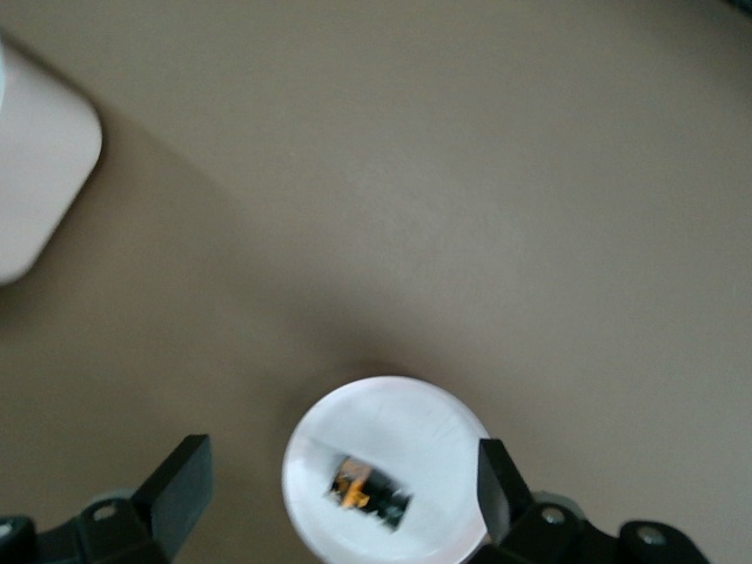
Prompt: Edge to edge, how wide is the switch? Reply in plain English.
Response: 3.7 centimetres, roughly.

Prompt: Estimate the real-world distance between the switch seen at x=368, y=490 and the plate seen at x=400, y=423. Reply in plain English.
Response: approx 6.2 centimetres

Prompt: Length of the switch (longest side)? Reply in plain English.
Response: Best guess, 6.5 centimetres.

